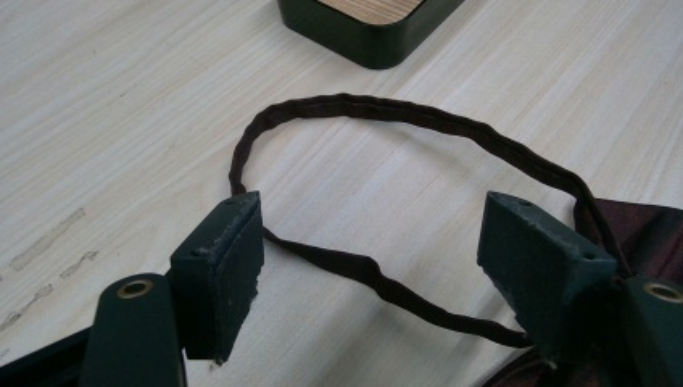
- What's the distance to the spot at pixel 153,299 from the camera position?
A. 0.020 meters
B. 0.062 meters
C. 0.035 meters
D. 0.011 meters
- B.
- the spot at pixel 53,284 or the spot at pixel 393,68 nearer to camera
A. the spot at pixel 393,68
B. the spot at pixel 53,284
- B.
- How far away from the viewer does the wooden tray located at 371,33 sit?
A. 0.359 meters
B. 0.187 meters
- B.
- Need to know the nearer one: the spot at pixel 464,310 or the strap located at 379,113.
A. the strap located at 379,113
B. the spot at pixel 464,310
- B.
- What's the range from the camera to the spot at pixel 564,195?
A. 0.162 meters
B. 0.281 meters
- A.
- How much is the distance from the spot at pixel 308,299 to the spot at pixel 464,310?
A. 0.107 meters
B. 0.039 meters
C. 0.065 meters
- C.
- Which of the spot at pixel 625,57 and the spot at pixel 308,299 is at the greater distance from the camera?
A. the spot at pixel 308,299
B. the spot at pixel 625,57
- B.
